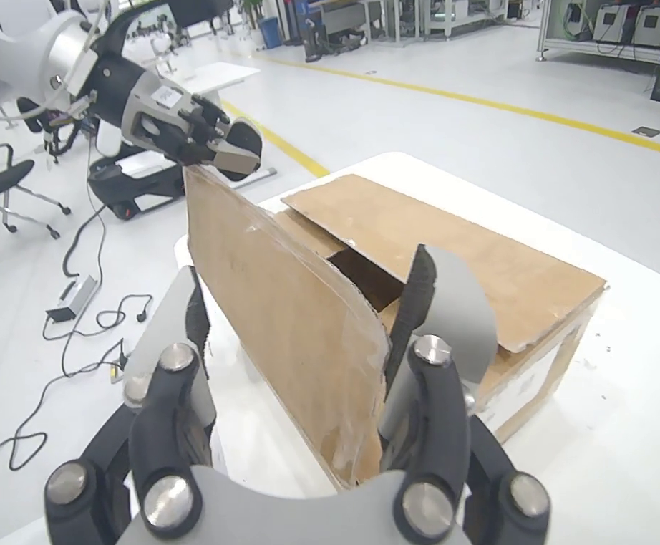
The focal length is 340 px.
Comparing how far the surface at column 53, row 26 and the surface at column 85, row 386 are from the camera, the farther is the surface at column 85, row 386.
The distance between the lens and the surface at column 83, row 147 is 3.37 metres.
From where the picture was taken, the surface at column 185, row 121 is about 0.28 metres away.
The distance from the surface at column 53, row 26 to the surface at column 83, row 147 is 4.12 metres.
